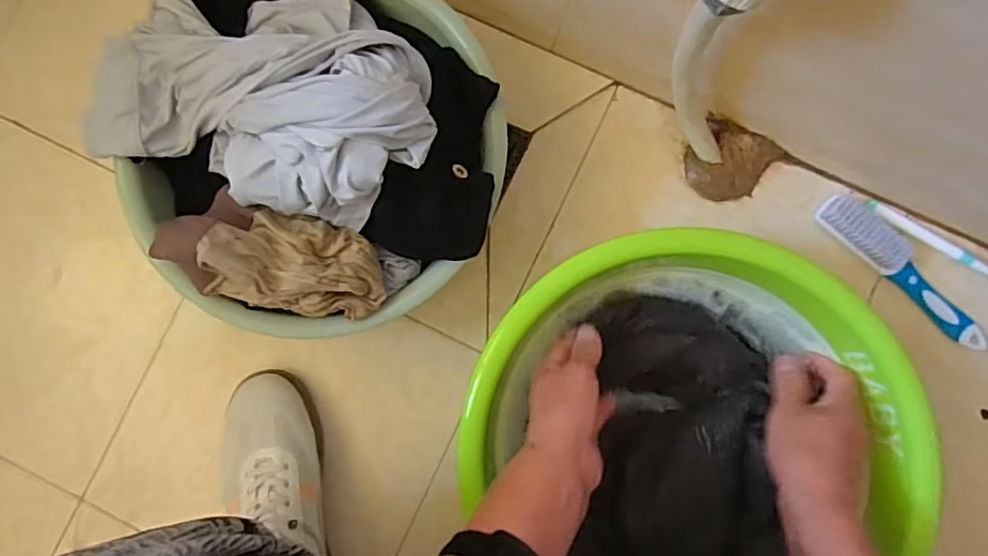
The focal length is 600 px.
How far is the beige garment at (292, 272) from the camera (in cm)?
43.8
